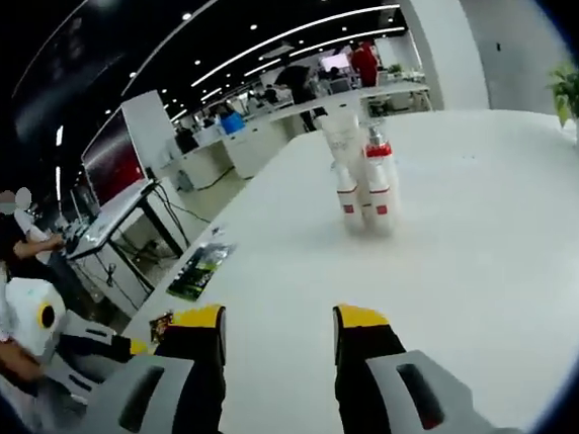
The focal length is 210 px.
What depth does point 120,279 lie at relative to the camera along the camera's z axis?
1.26m

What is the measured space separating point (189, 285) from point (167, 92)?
547.6 centimetres

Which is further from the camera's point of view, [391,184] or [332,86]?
[332,86]

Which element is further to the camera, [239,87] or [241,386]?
[239,87]

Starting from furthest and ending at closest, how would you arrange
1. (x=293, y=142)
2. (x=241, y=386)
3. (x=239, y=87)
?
(x=239, y=87) > (x=293, y=142) > (x=241, y=386)

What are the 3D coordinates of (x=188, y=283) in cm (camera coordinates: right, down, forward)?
(-20.1, 13.5, 38.2)

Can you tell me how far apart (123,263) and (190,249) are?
1.36 metres

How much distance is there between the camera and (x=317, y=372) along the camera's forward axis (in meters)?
0.18

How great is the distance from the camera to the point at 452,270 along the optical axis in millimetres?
212

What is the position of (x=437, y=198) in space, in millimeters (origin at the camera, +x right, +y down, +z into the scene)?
(277, -33, 329)

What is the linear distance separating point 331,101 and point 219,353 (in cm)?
273.9

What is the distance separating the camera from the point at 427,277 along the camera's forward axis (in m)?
0.23

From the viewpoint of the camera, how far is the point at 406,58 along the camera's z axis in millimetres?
3754

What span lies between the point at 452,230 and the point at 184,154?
3852 millimetres

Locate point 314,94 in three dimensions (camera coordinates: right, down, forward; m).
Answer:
(0.444, -2.087, 3.216)

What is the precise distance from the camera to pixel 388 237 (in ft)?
1.02

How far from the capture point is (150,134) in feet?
11.47

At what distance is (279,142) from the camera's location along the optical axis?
277.7 cm

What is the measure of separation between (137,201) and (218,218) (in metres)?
0.24

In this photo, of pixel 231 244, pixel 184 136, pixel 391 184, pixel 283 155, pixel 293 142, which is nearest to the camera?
pixel 391 184

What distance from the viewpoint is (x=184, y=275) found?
40.9 centimetres

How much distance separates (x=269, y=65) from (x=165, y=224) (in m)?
4.65

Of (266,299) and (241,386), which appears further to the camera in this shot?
(266,299)
